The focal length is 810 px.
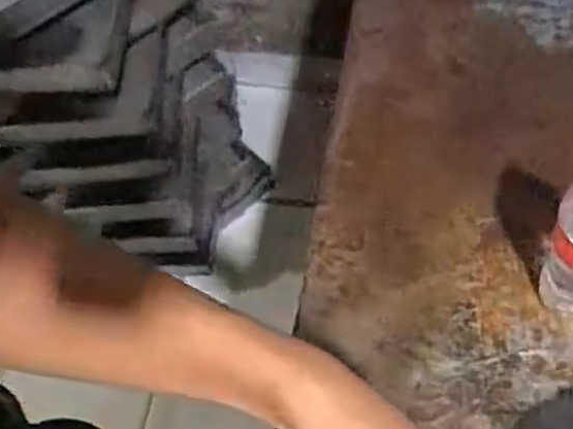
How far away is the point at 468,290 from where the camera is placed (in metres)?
0.796

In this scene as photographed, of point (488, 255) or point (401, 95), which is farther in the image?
point (401, 95)

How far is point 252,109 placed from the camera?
2.204 meters

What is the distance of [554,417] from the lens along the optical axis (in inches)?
28.44

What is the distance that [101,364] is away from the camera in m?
0.428

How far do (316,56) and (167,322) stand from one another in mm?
1674

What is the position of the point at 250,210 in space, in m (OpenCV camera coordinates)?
(-0.076, -0.008, 1.802)

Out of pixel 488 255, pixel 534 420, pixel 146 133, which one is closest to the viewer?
pixel 534 420

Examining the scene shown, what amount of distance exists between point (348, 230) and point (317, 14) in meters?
1.113

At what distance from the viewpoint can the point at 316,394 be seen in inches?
15.90

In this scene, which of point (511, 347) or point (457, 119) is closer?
point (511, 347)

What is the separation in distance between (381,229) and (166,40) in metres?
0.608

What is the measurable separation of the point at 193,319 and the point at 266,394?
5.3 cm

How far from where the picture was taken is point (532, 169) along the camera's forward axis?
2.856ft

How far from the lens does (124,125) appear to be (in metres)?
1.208

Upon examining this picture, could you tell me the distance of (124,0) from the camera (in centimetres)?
126.4

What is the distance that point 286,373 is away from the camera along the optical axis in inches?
16.13

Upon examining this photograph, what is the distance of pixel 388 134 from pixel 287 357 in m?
0.561

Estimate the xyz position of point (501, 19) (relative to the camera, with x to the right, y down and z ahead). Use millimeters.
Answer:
(270, -248, 989)

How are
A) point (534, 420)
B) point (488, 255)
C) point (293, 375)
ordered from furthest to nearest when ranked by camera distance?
point (488, 255), point (534, 420), point (293, 375)

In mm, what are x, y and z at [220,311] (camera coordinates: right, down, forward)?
(-33, 50, 426)

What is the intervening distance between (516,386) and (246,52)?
4.455 ft

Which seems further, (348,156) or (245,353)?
(348,156)
